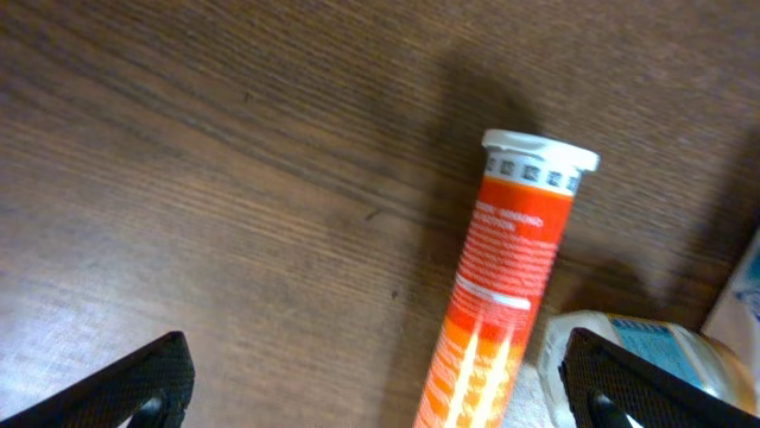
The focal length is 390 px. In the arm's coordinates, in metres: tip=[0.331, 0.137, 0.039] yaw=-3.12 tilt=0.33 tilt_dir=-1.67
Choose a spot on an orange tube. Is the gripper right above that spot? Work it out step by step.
Orange tube: at (537, 165)
Spot straight below the gripper: (374, 287)
Error right in the image: about 0.047 m
Error up in the image: about 0.046 m
Image right, in the arm's axes = (cos(yaw), sin(yaw)) = (cos(-3.12), sin(-3.12)) = (-1.000, -0.022)
Image up, in the arm's axes = (-sin(yaw), cos(yaw)) = (0.022, -1.000)
Move = error right * image right + error up * image up = 0.047 * (-1.000, -0.022) + 0.046 * (0.022, -1.000) = (-0.046, -0.047) m
Target = tip + move = (0.331, 0.137) + (-0.046, -0.047) = (0.285, 0.090) m
Length of the move = sqrt((-0.046)^2 + (-0.047)^2) = 0.066 m
Lined up (within 0.02 m)? 0.066 >= 0.02, so no
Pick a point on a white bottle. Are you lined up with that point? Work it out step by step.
White bottle: at (673, 348)
Spot straight below the gripper: (374, 287)
Error right in the image: about 0.097 m
Error up in the image: about -0.013 m
Image right, in the arm's axes = (cos(yaw), sin(yaw)) = (cos(-3.12), sin(-3.12)) = (-1.000, -0.022)
Image up, in the arm's axes = (-sin(yaw), cos(yaw)) = (0.022, -1.000)
Move = error right * image right + error up * image up = 0.097 * (-1.000, -0.022) + (-0.013) * (0.022, -1.000) = (-0.097, 0.011) m
Target = tip + move = (0.331, 0.137) + (-0.097, 0.011) = (0.234, 0.148) m
Length of the move = sqrt((-0.097)^2 + 0.011^2) = 0.098 m
Lined up (within 0.02 m)? 0.098 >= 0.02, so no
